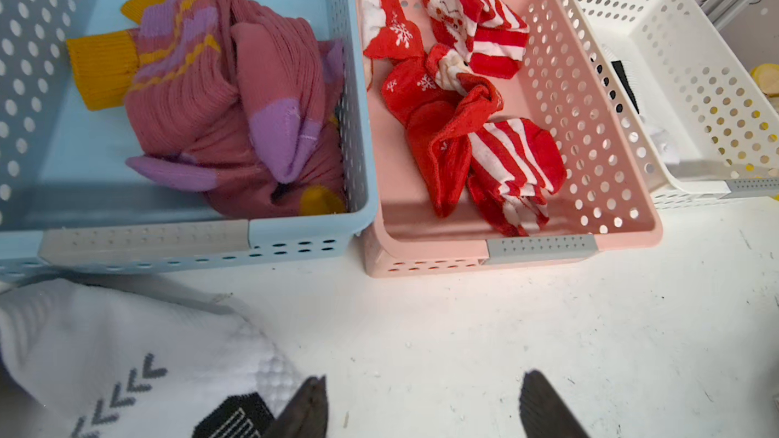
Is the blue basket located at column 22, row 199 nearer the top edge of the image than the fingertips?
Yes.
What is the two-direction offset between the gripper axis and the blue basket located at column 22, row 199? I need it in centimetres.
Move 24 centimetres to the left and 2 centimetres down.
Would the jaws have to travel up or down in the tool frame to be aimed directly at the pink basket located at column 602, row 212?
In the end effector's frame, the vertical direction toward the pink basket located at column 602, row 212 is down.
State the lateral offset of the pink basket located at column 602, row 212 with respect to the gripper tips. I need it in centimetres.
Maybe 15 centimetres to the right.
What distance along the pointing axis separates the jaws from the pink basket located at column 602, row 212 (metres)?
Around 0.20 metres to go.
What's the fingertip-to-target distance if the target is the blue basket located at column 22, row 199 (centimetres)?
Distance is 27 centimetres.
